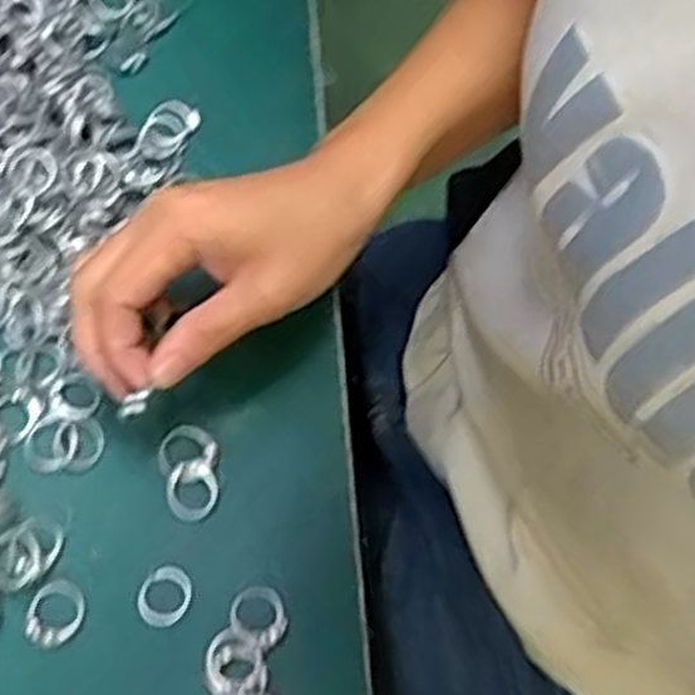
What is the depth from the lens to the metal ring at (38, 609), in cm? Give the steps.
Edges: (55, 579), (55, 648)
Actual size across the line of sight ≈ 2.6 cm
Apparent size = 648 - 579 = 69 px
Focal length ≈ 950 px
Distance = focal length · actual size / apparent size = 950 · 2.6 / 69 = 35.8 cm
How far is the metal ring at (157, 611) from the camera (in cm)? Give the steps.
Edges: (164, 565), (164, 628)
Actual size across the line of sight ≈ 2.4 cm
Apparent size = 628 - 565 = 63 px
Distance = focal length · actual size / apparent size = 950 · 2.4 / 63 = 36.2 cm
